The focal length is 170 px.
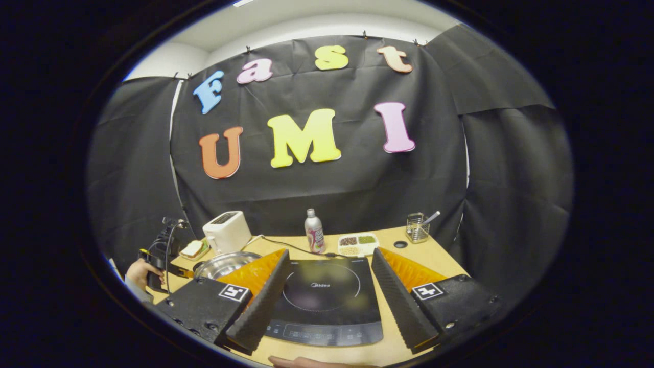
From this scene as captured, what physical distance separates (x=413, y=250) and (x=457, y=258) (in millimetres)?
649

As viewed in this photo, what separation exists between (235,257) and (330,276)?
32.7 centimetres

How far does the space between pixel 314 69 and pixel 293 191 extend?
827 millimetres

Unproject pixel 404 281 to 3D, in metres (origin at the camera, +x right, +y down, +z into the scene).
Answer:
(0.050, 0.071, 0.084)

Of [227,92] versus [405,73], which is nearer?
[405,73]

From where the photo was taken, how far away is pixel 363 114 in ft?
2.439

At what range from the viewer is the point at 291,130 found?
0.787 m

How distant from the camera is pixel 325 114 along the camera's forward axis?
30.17 inches

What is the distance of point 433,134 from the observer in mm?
692

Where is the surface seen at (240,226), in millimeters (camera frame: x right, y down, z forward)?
(-404, 200, 648)

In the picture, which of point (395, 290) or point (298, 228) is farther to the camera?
point (298, 228)

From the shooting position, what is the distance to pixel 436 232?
79.0 cm

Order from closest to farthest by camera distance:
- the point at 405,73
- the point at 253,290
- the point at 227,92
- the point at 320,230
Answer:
the point at 253,290 < the point at 320,230 < the point at 405,73 < the point at 227,92

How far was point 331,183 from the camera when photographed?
80.7 centimetres

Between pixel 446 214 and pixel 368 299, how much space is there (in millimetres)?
766

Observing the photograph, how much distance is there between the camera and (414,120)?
27.33 inches

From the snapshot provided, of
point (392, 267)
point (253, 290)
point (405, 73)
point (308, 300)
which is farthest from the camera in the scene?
point (405, 73)

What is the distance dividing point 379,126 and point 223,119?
2.971 feet

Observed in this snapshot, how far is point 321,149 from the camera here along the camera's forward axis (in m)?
0.794

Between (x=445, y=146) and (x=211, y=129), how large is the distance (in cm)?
137.7

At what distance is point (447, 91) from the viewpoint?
0.599m

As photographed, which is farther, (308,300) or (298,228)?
(298,228)

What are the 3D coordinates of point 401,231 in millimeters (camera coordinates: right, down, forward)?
(313, 217, 643)
